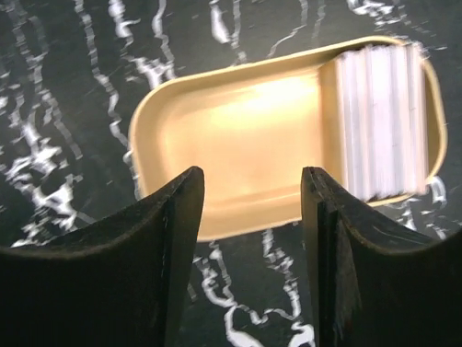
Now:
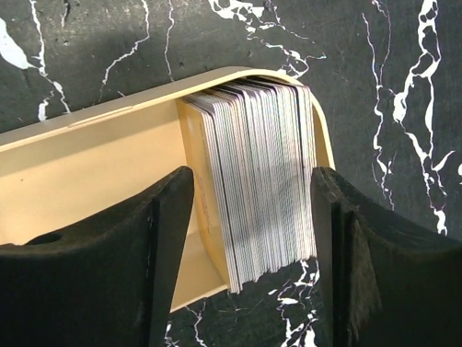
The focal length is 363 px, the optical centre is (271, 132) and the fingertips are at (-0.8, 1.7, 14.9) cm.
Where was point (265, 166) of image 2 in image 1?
[380, 99]
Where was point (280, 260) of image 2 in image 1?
[387, 188]
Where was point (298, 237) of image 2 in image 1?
[405, 169]
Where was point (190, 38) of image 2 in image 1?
[334, 27]
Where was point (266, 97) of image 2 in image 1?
[385, 49]
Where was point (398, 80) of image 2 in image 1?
out of view
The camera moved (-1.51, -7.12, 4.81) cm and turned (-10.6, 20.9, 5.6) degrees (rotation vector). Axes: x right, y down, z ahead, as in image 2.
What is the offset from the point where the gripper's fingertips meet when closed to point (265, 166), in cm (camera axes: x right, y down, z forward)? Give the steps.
Same point in image 1: (380, 99)
Lens distortion: small
Corrected for the turn = (380, 99) rotated by (10.6, -20.9, -5.6) degrees = (239, 27)
Parallax in y = 27 − 166 = -139 px
Pixels from centre = 27 − 132 = -105 px
Depth = (focal length × move down − pixels from centre × move ahead) ÷ parallax = (363 × (-7.12) − (-105) × 4.81) ÷ (-139) = (-2584.56 − (-505.05)) ÷ (-139) = -2079.51 ÷ (-139) = 15.0 cm
Right of the camera = (x − centre x) × depth ÷ focal length = (265 − 271) × 15.0 ÷ 363 = -0.2 cm
Down from the camera = (y − centre y) × depth ÷ focal length = (166 − 132) × 15.0 ÷ 363 = 1.4 cm
From the fingertips = (right, down, depth) − fingertips = (-0.2, 1.4, 15.0) − (-0.8, 1.7, 14.9) = (0.6, -0.3, 0.1) cm
Between the fingers? yes
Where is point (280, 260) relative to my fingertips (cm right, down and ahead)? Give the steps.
Same point in image 1: (387, 188)
Lens distortion: small
Corrected for the turn = (387, 188) rotated by (10.6, -20.9, -5.6) degrees = (252, 114)
Parallax in y = 114 − 260 = -146 px
Pixels from centre = 114 − 132 = -18 px
Depth = (focal length × move down − pixels from centre × move ahead) ÷ parallax = (363 × (-7.12) − (-18) × 4.81) ÷ (-146) = (-2584.56 − (-86.58)) ÷ (-146) = -2497.98 ÷ (-146) = 17.1 cm
Right of the camera = (x − centre x) × depth ÷ focal length = (280 − 271) × 17.1 ÷ 363 = 0.4 cm
Down from the camera = (y − centre y) × depth ÷ focal length = (260 − 132) × 17.1 ÷ 363 = 6.0 cm
From the fingertips = (right, down, depth) − fingertips = (0.4, 6.0, 17.1) − (-0.8, 1.7, 14.9) = (1.2, 4.3, 2.2) cm
Between the fingers? no
